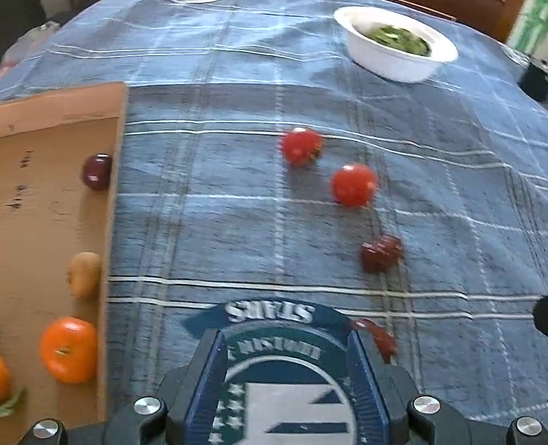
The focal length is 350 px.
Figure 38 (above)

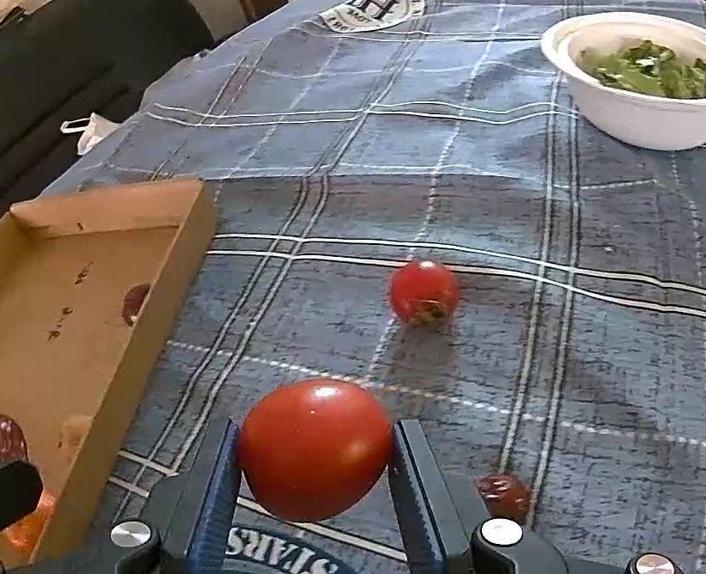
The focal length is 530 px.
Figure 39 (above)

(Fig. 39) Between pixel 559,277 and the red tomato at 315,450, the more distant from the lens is pixel 559,277.
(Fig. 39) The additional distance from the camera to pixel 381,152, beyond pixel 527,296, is 110 millimeters.
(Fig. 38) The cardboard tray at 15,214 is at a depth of 224 millimeters.
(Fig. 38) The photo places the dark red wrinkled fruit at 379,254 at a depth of 219 millimeters.
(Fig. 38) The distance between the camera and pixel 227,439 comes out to 159 millimeters.
